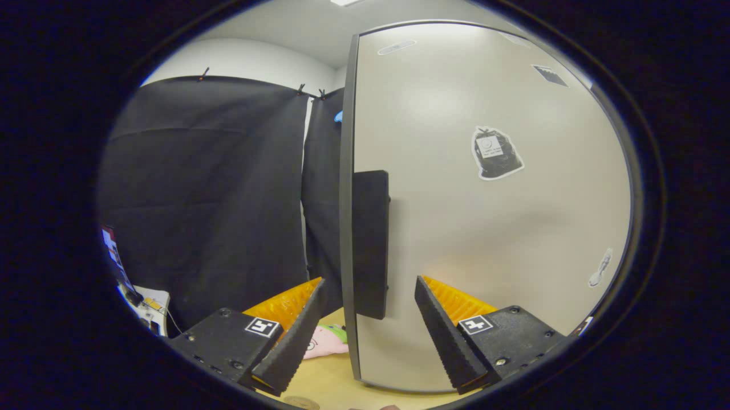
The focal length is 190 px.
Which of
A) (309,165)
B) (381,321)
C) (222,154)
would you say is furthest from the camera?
(309,165)

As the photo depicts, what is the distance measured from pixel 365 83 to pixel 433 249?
23.3 centimetres

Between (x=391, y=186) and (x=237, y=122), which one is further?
(x=237, y=122)

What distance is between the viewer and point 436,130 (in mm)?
143

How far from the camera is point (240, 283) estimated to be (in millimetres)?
656

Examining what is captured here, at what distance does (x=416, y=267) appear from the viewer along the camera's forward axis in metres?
0.16

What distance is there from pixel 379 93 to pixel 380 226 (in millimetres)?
171

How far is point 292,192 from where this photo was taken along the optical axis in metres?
0.92

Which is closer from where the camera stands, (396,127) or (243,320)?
(243,320)

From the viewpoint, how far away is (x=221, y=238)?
622 millimetres

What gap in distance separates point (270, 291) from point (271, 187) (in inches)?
24.27

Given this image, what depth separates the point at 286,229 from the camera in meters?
0.87

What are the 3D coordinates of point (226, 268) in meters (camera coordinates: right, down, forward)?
(-0.648, 0.311, 0.620)

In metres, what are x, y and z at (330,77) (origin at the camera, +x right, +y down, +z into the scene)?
(-0.312, -1.299, 1.168)

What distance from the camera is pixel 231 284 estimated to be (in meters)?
0.62

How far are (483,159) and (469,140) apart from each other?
0.073 ft

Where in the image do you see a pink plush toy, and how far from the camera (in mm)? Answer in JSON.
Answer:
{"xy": [325, 341], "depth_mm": 405}

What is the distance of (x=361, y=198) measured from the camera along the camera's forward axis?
0.493ft
